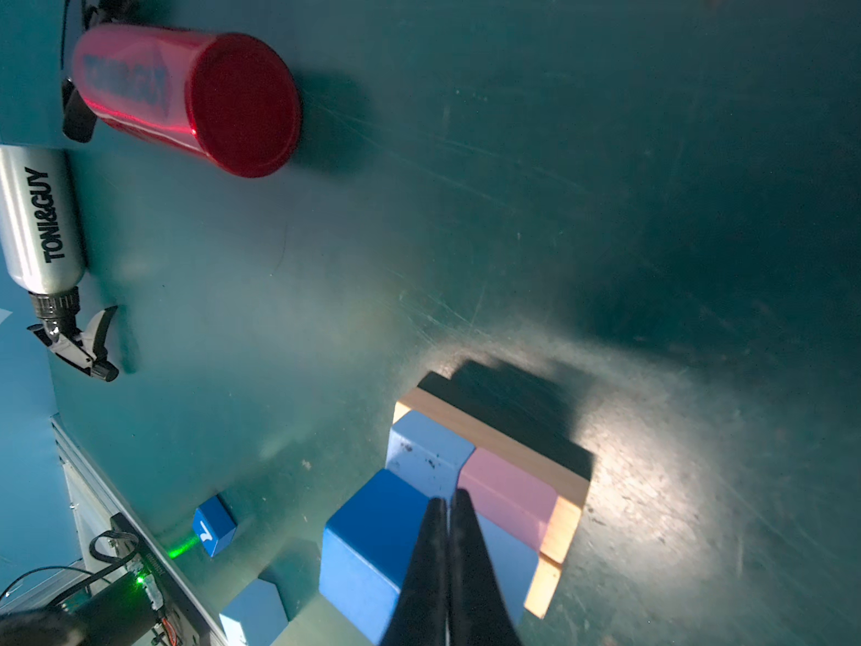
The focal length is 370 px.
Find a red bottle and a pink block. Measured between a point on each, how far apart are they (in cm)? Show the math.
Red bottle: at (202, 92), depth ≈ 12.7 cm
Pink block: at (513, 498), depth ≈ 11.4 cm
Gap across the image ≈ 16.2 cm
Depth gap = 12.7 - 11.4 = 1.3 cm
Distance = √(gap across the image² + depth gap²) = √(16.2² + 1.3²) = 16.3 cm
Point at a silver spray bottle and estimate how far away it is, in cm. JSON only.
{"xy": [26, 172], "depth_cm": 28.2}
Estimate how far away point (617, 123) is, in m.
0.102
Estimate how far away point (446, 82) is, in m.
0.126
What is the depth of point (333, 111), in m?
0.153
